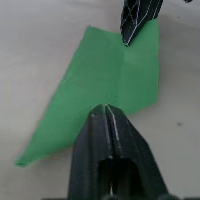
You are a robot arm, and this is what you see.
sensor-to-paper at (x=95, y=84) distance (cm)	12.4
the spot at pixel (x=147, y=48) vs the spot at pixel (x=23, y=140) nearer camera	spot at pixel (x=23, y=140)
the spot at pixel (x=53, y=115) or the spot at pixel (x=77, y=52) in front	spot at pixel (x=53, y=115)
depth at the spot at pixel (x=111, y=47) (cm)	15.4
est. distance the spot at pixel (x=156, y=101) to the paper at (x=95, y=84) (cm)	5.1
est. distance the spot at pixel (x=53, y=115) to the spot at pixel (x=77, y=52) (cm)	6.9
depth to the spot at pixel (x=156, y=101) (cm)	13.5
